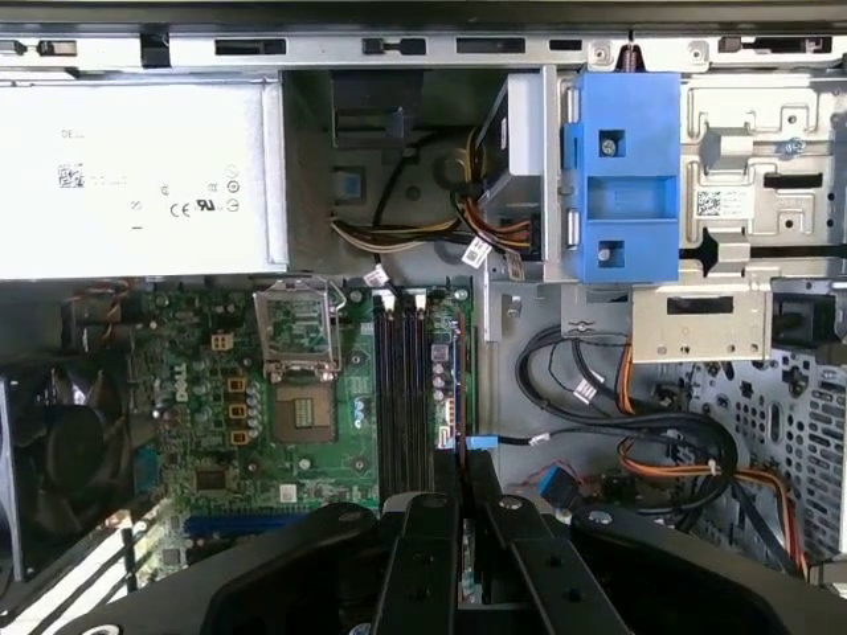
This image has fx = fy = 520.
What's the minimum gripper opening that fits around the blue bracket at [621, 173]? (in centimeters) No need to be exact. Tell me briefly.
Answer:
Probably around 4 cm.
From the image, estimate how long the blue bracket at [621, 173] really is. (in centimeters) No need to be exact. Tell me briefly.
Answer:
8 cm.
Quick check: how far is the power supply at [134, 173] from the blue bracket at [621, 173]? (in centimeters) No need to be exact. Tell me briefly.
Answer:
19 cm
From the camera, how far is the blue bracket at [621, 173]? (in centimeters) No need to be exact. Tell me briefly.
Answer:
20 cm or so.
